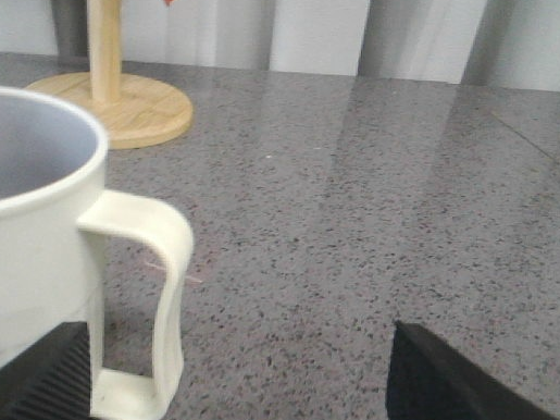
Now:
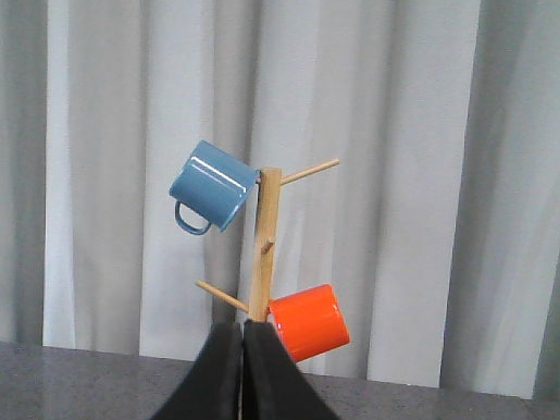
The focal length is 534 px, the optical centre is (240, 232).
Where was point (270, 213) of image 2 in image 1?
out of view
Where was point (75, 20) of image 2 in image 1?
out of view
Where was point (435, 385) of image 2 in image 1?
[352, 74]
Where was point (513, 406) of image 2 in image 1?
[442, 89]
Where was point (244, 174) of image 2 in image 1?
out of view
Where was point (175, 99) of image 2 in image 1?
out of view
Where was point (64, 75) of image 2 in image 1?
out of view
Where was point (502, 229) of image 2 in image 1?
out of view
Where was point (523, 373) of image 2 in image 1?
[455, 52]
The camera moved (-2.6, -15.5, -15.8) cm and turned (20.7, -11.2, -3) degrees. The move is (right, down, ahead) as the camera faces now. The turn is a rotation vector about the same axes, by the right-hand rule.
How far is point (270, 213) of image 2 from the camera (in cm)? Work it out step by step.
Same point in image 1: out of view, so can't triangulate
Estimated depth ≈ 50.7 cm
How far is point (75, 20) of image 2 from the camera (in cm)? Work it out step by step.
Same point in image 1: out of view, so can't triangulate
Estimated depth ≈ 65.9 cm
